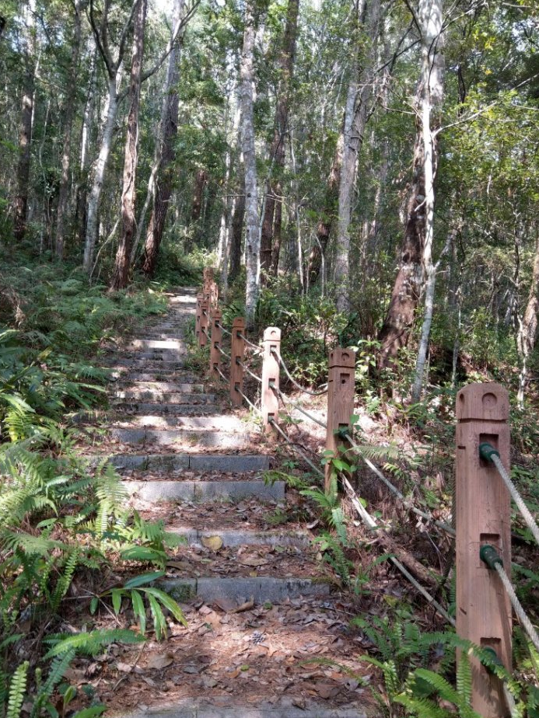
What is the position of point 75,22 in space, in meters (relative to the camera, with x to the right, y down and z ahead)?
(-6.21, -10.81, 16.66)

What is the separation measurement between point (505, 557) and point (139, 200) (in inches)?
901

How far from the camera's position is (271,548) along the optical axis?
3.87 metres

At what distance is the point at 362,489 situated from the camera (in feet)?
14.0

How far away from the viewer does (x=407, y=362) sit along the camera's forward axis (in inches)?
310

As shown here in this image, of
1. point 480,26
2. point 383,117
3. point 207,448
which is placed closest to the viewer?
point 207,448

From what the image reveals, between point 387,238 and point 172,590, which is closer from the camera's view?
point 172,590

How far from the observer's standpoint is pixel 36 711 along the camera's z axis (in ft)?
7.16

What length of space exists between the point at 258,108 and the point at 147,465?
51.6ft

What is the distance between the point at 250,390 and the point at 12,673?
17.3ft

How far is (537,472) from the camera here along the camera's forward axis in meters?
4.66

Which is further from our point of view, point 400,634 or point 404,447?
point 404,447

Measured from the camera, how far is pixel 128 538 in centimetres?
339

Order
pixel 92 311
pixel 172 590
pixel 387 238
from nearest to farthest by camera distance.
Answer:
pixel 172 590 → pixel 92 311 → pixel 387 238

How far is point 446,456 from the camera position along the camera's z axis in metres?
5.18

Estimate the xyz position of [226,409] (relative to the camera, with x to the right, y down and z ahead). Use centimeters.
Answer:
(-57, 68, 688)

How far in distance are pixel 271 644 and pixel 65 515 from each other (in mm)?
1710

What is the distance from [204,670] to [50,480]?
5.60 feet

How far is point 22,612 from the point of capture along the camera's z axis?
2758 mm

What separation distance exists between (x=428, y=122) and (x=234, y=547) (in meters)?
6.57

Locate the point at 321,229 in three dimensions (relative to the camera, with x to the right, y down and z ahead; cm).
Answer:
(139, -344, 1364)

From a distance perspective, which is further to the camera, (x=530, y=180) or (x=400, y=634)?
(x=530, y=180)

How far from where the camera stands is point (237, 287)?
15.5 m
